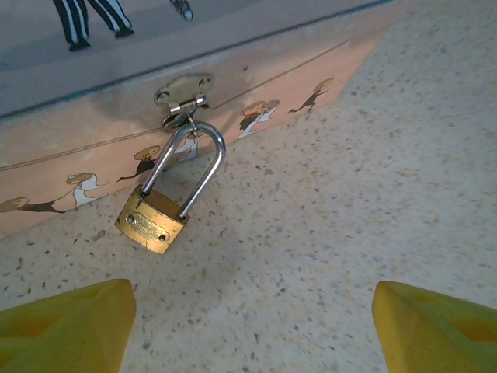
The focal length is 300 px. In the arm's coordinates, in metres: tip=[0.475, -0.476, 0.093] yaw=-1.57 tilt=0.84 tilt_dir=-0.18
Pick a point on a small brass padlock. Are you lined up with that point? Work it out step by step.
Small brass padlock: pixel (152, 224)
Where the gripper would land if it went straight down: (226, 297)
Offset right in the image ≈ -0.040 m
Offset up in the image ≈ 0.033 m
Image right, in the arm's axes = (cos(yaw), sin(yaw)) = (cos(-1.57), sin(-1.57)) = (0.001, -1.000)
Image up, in the arm's axes = (-sin(yaw), cos(yaw)) = (1.000, 0.001)
Move = offset right · image right + offset up · image up = -0.040 · (0.001, -1.000) + 0.033 · (1.000, 0.001) = (0.033, 0.040) m
New position = tip + move = (0.475, -0.476) + (0.033, 0.040) = (0.508, -0.436) m
Distance to move = √(0.033² + 0.040²) = 0.052 m
Lined up (within 0.02 m)? 0.052 ≥ 0.02, so no
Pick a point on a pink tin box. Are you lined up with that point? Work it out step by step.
Pink tin box: pixel (93, 140)
Where the gripper would land if it went straight down: (226, 297)
Offset right in the image ≈ -0.059 m
Offset up in the image ≈ 0.055 m
Image right, in the arm's axes = (cos(yaw), sin(yaw)) = (cos(-1.57), sin(-1.57)) = (0.001, -1.000)
Image up, in the arm's axes = (-sin(yaw), cos(yaw)) = (1.000, 0.001)
Move = offset right · image right + offset up · image up = -0.059 · (0.001, -1.000) + 0.055 · (1.000, 0.001) = (0.055, 0.059) m
New position = tip + move = (0.475, -0.476) + (0.055, 0.059) = (0.530, -0.417) m
Distance to move = √(0.055² + 0.059²) = 0.081 m
Lined up (within 0.02 m)? 0.081 ≥ 0.02, so no
